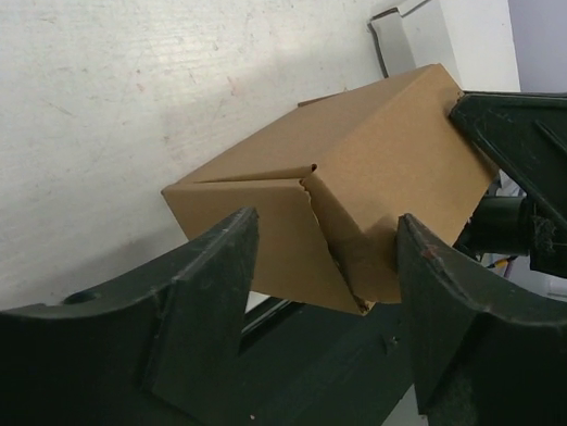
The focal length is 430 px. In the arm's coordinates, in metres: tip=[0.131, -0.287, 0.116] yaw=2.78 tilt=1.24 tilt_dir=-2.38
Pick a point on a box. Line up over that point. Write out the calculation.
Box: pixel (366, 155)
Spot straight below the gripper: (324, 220)
Error right in the picture ≈ 0.014 m
Error up in the picture ≈ 0.023 m
Picture right, in the arm's axes = (cos(yaw), sin(yaw)) = (cos(2.78), sin(2.78)) = (-0.935, 0.354)
Picture up, in the arm's axes = (-sin(yaw), cos(yaw)) = (-0.354, -0.935)
Move = error right * picture right + error up * picture up = 0.014 * (-0.935, 0.354) + 0.023 * (-0.354, -0.935) = (-0.021, -0.017) m
Target = tip + move = (0.131, -0.287) + (-0.021, -0.017) = (0.110, -0.304) m
Length of the move = sqrt((-0.021)^2 + (-0.017)^2) = 0.027 m
Already lined up (within 0.02 m)? 0.027 >= 0.02, so no
